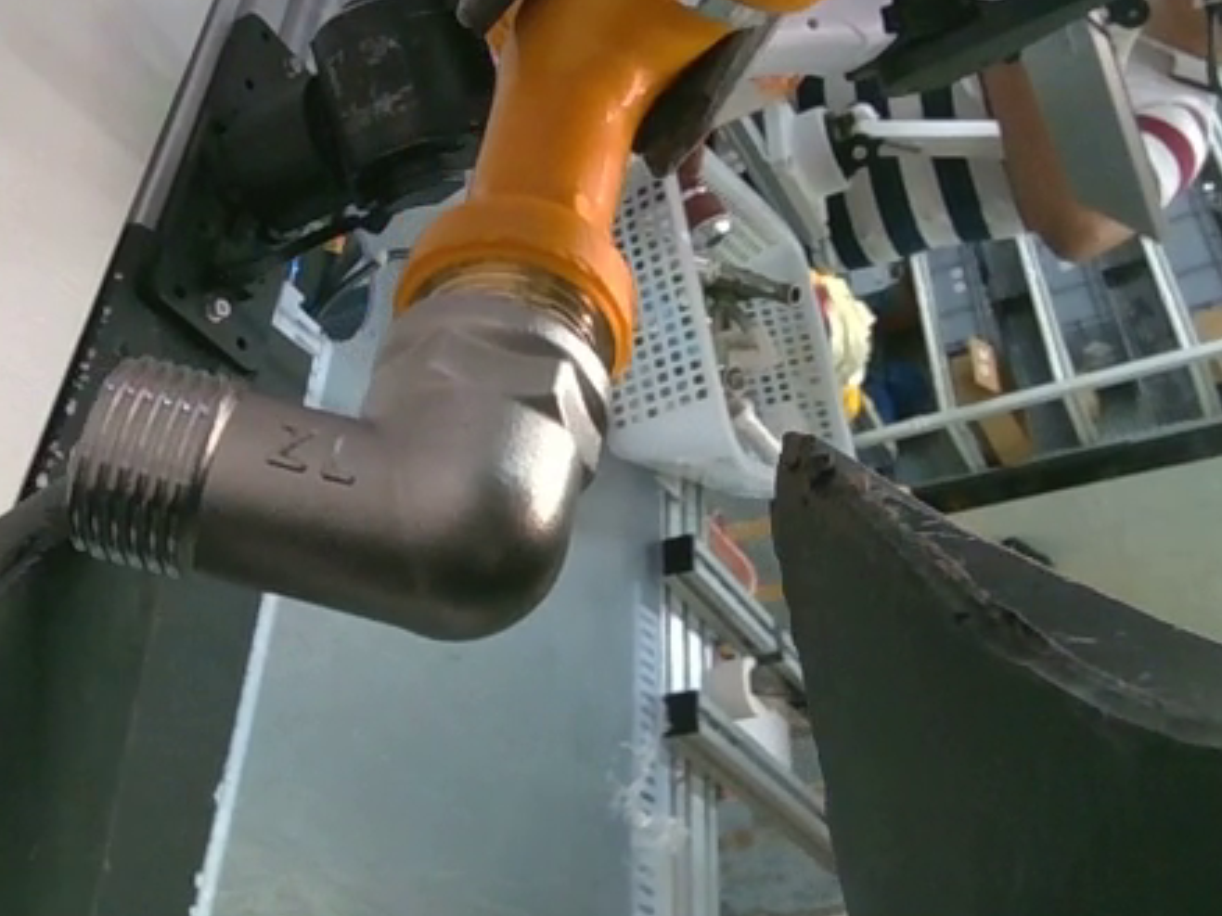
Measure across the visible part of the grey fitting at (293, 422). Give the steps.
Physical size: about 4.6 cm
Edges: (109, 379), (581, 490)
Apparent size = sqrt((581 - 109)^2 + (490 - 379)^2) = 485 px
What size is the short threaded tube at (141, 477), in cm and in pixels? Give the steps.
Physical size: about 1.9 cm
Edges: (118, 563), (172, 364)
Apparent size = sqrt((172 - 118)^2 + (563 - 364)^2) = 206 px
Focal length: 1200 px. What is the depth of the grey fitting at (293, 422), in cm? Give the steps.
Distance from the camera = focal length * physical size / apparent size = 1200 * 4.6 / 485 = 11.4 cm
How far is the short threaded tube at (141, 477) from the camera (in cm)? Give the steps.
Distance from the camera = focal length * physical size / apparent size = 1200 * 1.9 / 206 = 11.1 cm
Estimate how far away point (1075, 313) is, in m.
4.190
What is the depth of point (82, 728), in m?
0.115
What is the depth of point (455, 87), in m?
0.499
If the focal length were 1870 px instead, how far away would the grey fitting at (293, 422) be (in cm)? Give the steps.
Distance from the camera = focal length * physical size / apparent size = 1870 * 4.6 / 485 = 17.7 cm
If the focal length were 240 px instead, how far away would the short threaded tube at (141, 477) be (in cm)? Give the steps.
Distance from the camera = focal length * physical size / apparent size = 240 * 1.9 / 206 = 2.2 cm
